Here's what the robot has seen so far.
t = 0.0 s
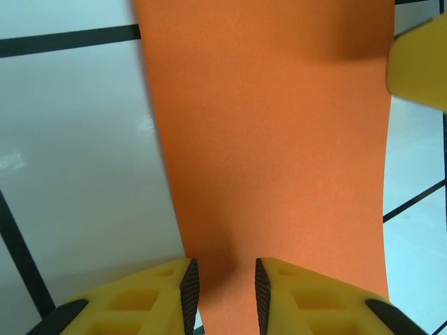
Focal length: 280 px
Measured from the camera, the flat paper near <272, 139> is 102 mm away.
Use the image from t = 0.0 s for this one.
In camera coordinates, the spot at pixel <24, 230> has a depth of 71 mm.
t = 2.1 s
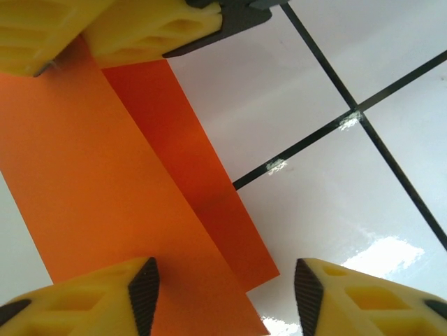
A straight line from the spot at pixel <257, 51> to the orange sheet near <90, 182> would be 93 mm long.
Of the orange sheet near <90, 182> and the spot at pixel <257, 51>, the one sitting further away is the spot at pixel <257, 51>.
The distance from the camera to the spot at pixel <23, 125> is 104 mm.
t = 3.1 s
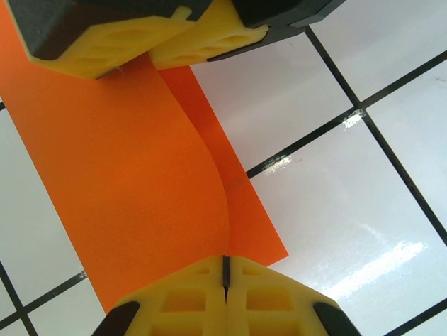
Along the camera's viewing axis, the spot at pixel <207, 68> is 145 mm out.
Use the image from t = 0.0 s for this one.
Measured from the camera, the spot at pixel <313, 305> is 71 mm away.
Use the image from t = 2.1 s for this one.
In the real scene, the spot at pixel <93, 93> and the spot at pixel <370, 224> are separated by 121 mm, point to point.
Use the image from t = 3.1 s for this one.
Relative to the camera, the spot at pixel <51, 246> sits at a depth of 143 mm.
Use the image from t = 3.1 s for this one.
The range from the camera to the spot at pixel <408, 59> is 141 mm.
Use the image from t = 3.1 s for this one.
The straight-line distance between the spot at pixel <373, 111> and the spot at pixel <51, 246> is 177 mm.
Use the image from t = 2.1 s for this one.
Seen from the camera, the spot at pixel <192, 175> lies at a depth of 127 mm.
